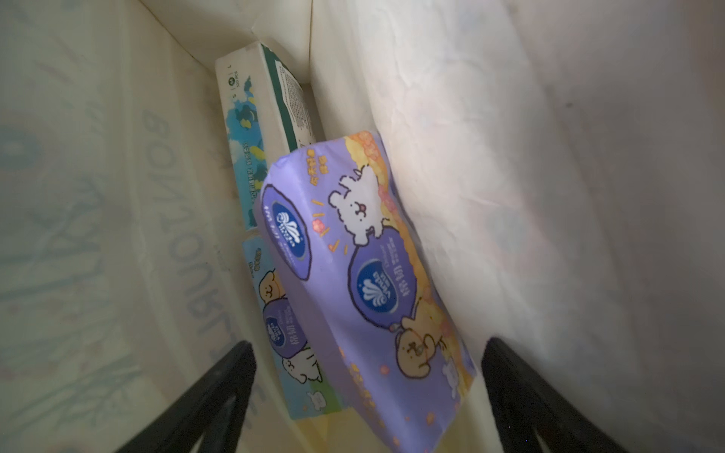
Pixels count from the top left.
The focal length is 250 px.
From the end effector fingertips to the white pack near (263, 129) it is 16.2 centimeters.
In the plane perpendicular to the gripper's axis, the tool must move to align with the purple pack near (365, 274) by 0.3 centimeters left and 2.2 centimeters up.
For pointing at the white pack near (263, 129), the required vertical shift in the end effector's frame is up.
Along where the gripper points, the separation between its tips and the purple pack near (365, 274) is 2.3 centimeters.
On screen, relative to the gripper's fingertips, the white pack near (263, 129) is higher.
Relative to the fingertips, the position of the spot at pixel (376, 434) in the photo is lower.
